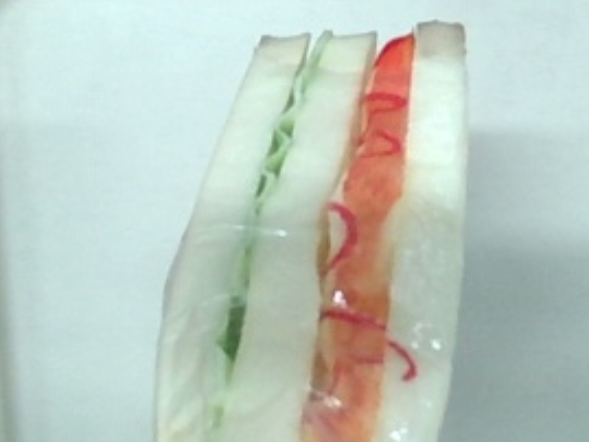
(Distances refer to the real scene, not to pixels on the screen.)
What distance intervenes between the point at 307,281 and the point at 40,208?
0.24 metres

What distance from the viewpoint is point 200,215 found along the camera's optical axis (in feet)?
0.51

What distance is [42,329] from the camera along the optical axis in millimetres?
362

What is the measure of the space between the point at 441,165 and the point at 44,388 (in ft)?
0.86

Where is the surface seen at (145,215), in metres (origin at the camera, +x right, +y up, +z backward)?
(-0.060, 0.002, -0.351)

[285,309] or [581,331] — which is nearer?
[285,309]

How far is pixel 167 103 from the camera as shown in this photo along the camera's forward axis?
343 mm

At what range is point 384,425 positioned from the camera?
4.91 inches

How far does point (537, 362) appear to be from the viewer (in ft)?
1.14

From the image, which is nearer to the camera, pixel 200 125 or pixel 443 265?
pixel 443 265

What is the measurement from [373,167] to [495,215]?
19.6cm

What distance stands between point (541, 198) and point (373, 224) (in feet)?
0.69

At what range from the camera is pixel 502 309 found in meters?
0.34

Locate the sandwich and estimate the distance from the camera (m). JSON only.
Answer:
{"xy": [307, 373], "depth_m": 0.127}

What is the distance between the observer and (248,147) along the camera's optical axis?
0.17 meters

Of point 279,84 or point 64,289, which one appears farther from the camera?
point 64,289

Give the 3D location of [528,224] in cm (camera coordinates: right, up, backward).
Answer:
(9.5, -0.1, -33.8)

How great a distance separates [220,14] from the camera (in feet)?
1.10
